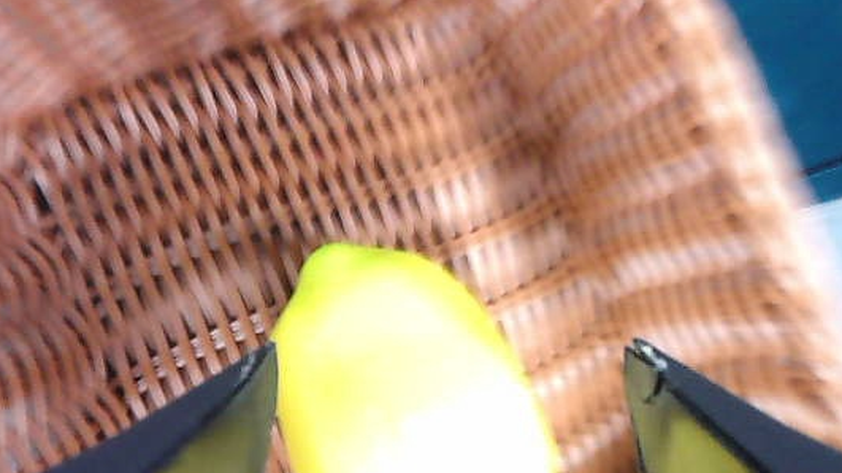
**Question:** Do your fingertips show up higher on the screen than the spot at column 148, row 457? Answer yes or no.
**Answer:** Yes

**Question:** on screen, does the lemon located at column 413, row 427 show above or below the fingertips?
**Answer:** Below

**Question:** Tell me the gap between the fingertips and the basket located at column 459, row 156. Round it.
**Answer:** 9 centimetres

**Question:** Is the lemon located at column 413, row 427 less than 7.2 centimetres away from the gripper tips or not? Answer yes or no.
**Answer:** Yes

